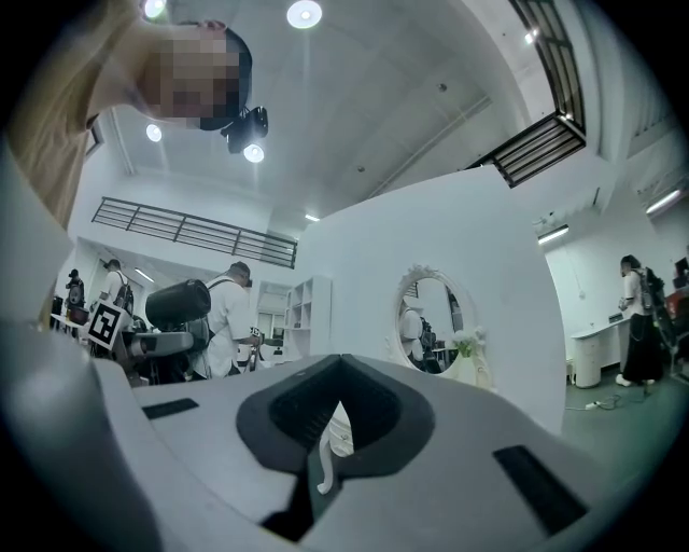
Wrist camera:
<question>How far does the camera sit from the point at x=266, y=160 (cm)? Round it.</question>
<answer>370cm</answer>
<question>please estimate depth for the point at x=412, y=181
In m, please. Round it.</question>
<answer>4.08m</answer>
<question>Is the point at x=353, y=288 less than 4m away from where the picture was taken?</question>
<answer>yep</answer>
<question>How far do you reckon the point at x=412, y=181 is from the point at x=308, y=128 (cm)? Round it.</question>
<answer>315cm</answer>
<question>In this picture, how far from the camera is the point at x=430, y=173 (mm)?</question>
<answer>3729mm</answer>
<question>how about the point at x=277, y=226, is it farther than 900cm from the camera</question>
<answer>nope</answer>
